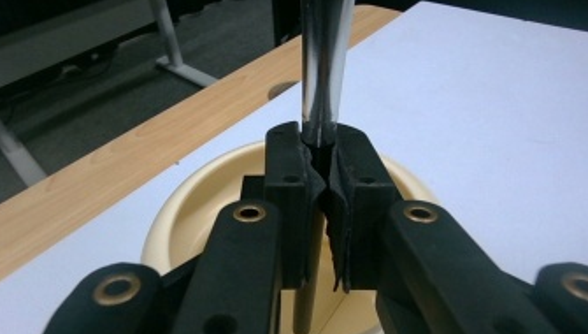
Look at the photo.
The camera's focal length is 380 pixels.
Q1. How far away does the spot at column 357, row 71 sit from the point where this was shot? Tell me briefly.
A1. 0.38 meters or so.

Q2. How far away does the spot at column 211, row 58 sit from the point where this was shot? Tell me briefly.
A2. 1.85 meters or so.

Q3. How far away does the spot at column 364, row 43 sit from the point where this was shot? Tell me briefly.
A3. 0.43 meters or so.

